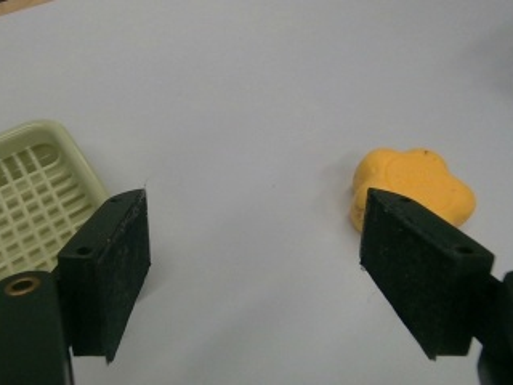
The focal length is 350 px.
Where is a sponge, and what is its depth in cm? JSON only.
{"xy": [412, 186], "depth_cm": 18.9}
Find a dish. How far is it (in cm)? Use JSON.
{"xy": [7, 209], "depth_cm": 19.7}
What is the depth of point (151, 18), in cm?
34.2
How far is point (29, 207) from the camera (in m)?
0.20
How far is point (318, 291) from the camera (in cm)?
18.9
